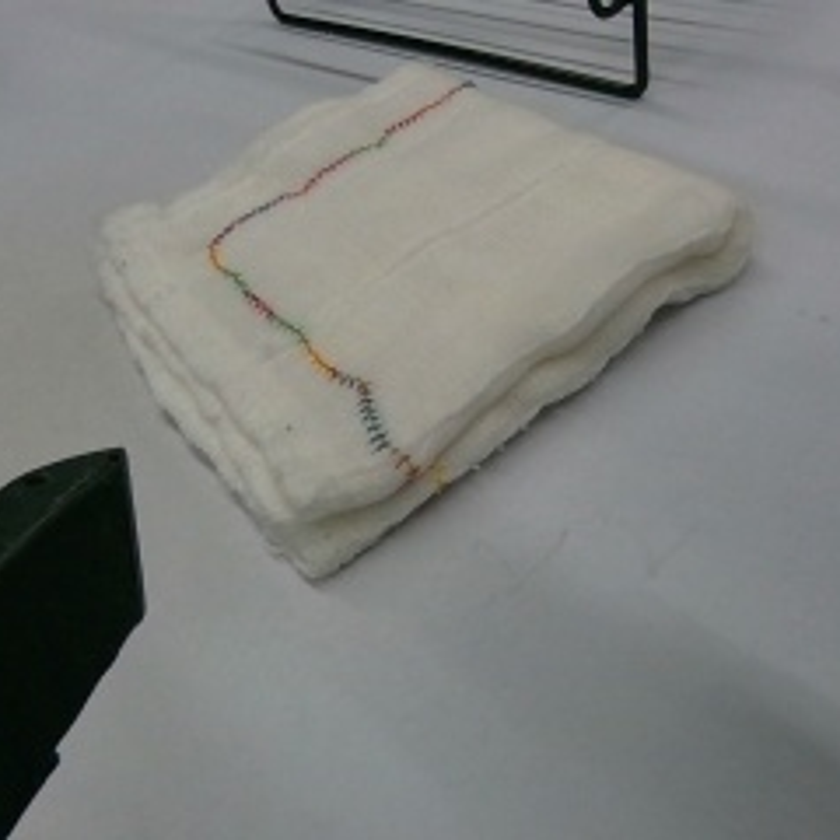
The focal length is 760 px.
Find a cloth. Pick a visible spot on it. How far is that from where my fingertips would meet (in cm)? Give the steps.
Where the fingertips would meet: pixel (496, 477), depth ≈ 11.2 cm
Cloth: pixel (404, 278), depth ≈ 18.7 cm
Ahead = object depth - fingertip depth = 18.7 - 11.2 = 7.5 cm
Right of the fingertips ≈ -1.6 cm
Down from the fingertips ≈ -4.4 cm
Distance = √(ahead² + right² + down²) = √(7.5² + (-1.6)² + (-4.4)²) = 8.8 cm
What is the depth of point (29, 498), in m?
0.076
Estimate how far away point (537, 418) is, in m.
0.175
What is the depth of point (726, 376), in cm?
17.1
